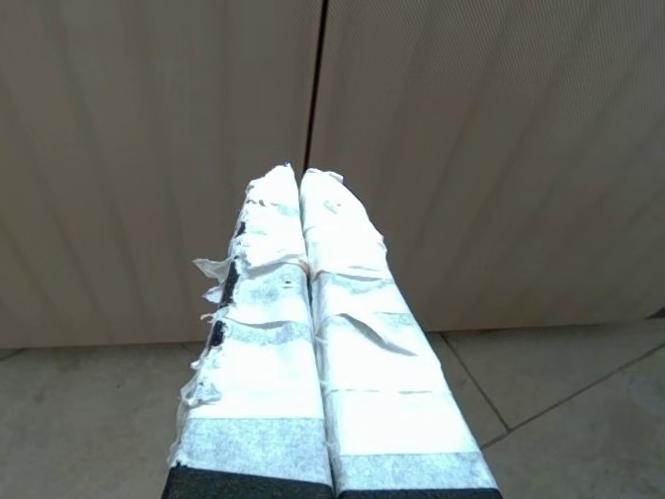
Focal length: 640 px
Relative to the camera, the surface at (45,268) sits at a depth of 0.532 m.
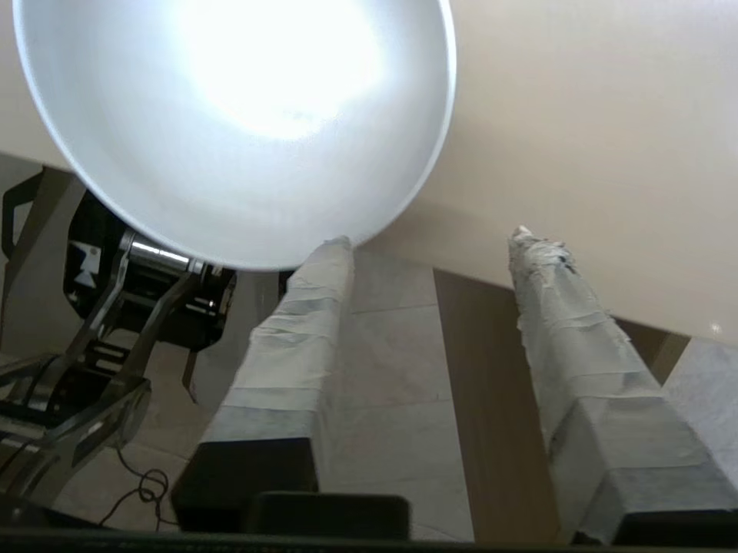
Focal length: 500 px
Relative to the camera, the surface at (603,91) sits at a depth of 0.186 m.
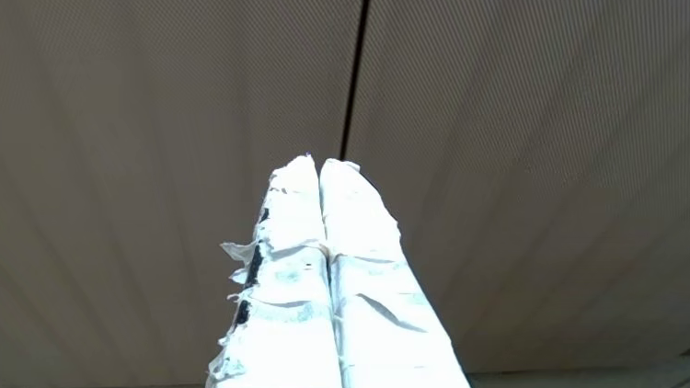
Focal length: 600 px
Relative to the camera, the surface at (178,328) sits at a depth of 0.506 m.
